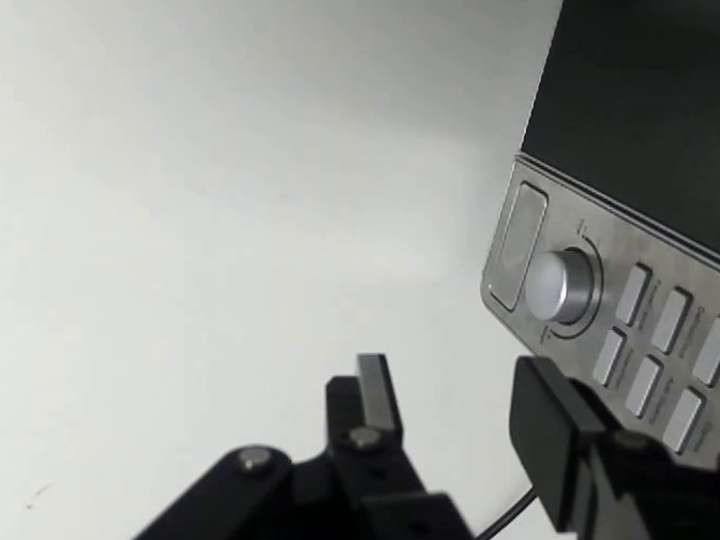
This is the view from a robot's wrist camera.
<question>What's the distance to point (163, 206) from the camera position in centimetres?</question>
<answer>Estimated at 34.7 cm.</answer>
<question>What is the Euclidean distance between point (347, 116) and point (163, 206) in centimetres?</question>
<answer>About 9.8 cm apart.</answer>
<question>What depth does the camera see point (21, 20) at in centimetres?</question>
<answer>Maybe 30.2 cm.</answer>
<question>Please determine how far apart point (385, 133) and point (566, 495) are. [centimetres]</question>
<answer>Around 25.1 cm.</answer>
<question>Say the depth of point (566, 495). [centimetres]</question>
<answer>The camera is 13.7 cm from point (566, 495).</answer>
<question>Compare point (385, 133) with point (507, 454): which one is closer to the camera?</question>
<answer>Point (385, 133) sits closer.</answer>
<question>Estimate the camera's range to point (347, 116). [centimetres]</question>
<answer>35.4 cm.</answer>
